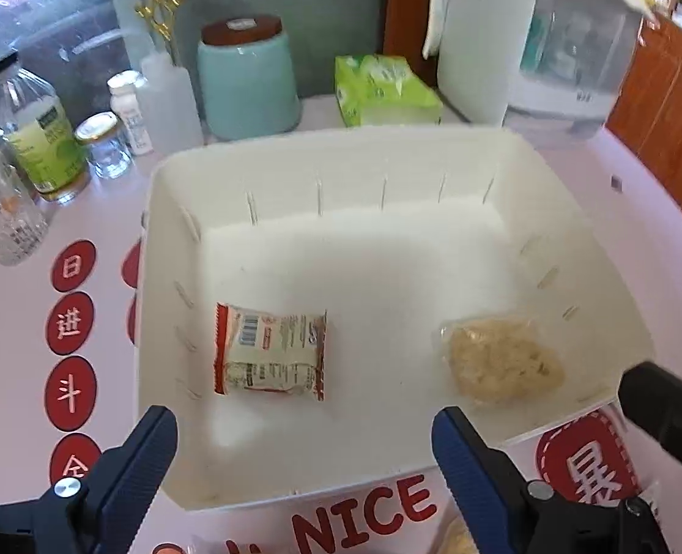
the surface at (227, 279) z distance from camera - 29.8 cm
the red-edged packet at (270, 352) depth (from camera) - 24.6 cm
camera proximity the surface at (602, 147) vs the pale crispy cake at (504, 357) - The pale crispy cake at (504, 357)
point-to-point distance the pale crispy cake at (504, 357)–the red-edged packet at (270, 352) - 15.9 cm
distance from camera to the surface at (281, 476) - 21.2 cm
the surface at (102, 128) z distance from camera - 33.5 cm
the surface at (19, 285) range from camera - 28.4 cm
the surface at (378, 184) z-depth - 32.9 cm
